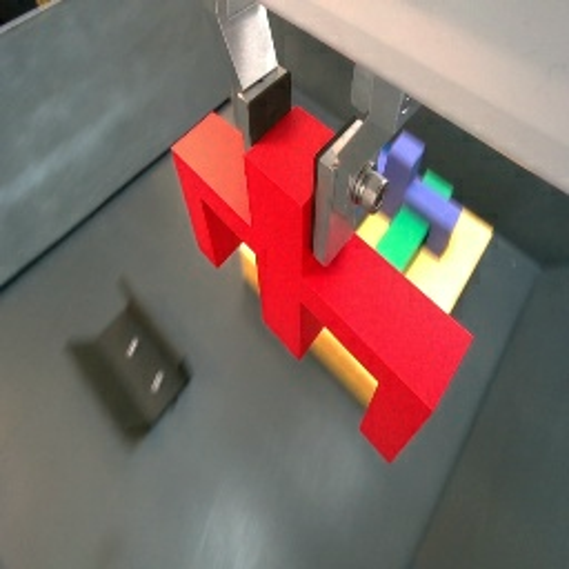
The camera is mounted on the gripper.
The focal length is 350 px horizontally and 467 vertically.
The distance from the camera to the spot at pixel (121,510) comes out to 36.1 cm.
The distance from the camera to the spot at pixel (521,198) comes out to 45.8 cm.
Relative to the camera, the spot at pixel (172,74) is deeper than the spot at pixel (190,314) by 11.9 cm.
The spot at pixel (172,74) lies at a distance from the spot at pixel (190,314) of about 32.1 cm.
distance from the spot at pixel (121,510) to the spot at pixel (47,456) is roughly 9.9 cm
